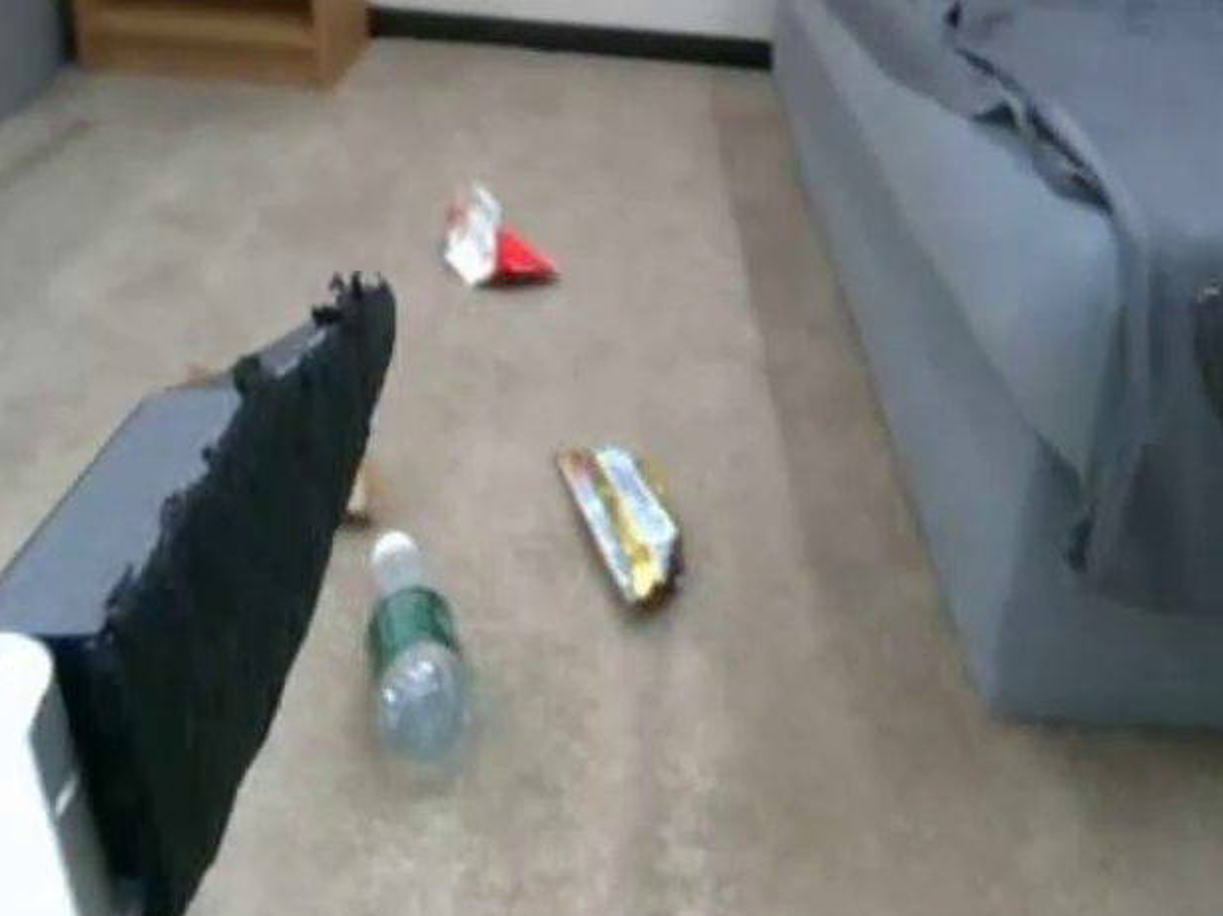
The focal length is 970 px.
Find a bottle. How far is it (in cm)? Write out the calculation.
Pixel: (419, 674)
Opposite edges: (404, 535), (429, 759)
Apparent size = √((429 - 404)² + (759 - 535)²) = 225 px
True size ≈ 14.9 cm
Depth = focal length · true size / apparent size = 970 · 14.9 / 225 = 64.2 cm
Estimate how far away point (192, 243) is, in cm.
117.0
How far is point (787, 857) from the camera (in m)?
0.600
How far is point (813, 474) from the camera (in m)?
0.920
